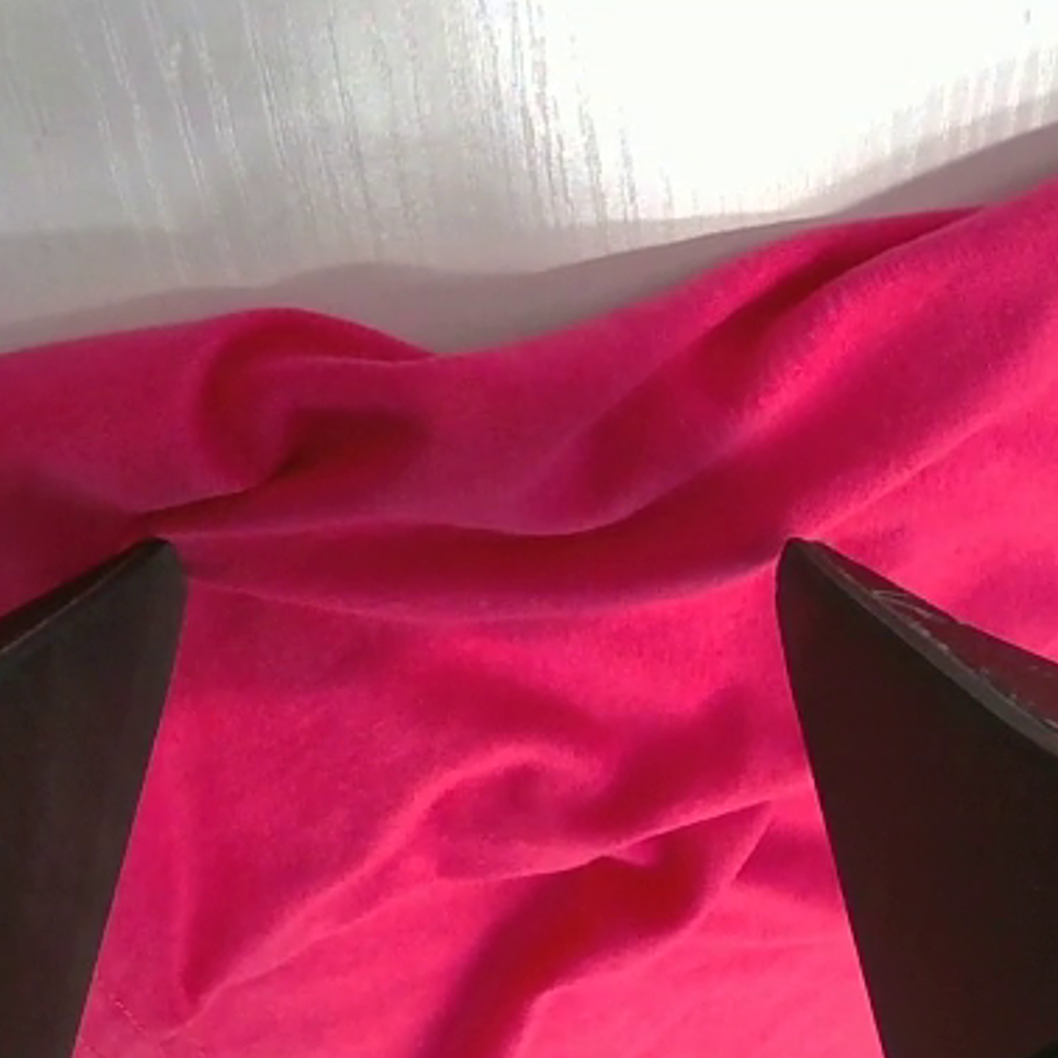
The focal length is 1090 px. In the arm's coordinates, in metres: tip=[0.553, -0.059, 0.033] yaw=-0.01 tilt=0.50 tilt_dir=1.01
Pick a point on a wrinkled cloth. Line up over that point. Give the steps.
Wrinkled cloth: pixel (508, 673)
Going straight down, the gripper lands at: (441, 568)
Offset right in the image ≈ 0.011 m
Offset up in the image ≈ -0.024 m
Image right, in the arm's axes = (cos(yaw), sin(yaw)) = (cos(-0.01), sin(-0.01)) = (1.000, -0.010)
Image up, in the arm's axes = (-sin(yaw), cos(yaw)) = (0.010, 1.000)
Move = offset right × image right + offset up × image up = 0.011 × (1.000, -0.010) + (-0.024) × (0.010, 1.000) = (0.011, -0.024) m
Target = tip + move = (0.553, -0.059) + (0.011, -0.024) = (0.564, -0.083) m
Distance to move = √(0.011² + (-0.024)²) = 0.026 m
Lined up before moving (within 0.02 m)? 0.026 ≥ 0.02, so no
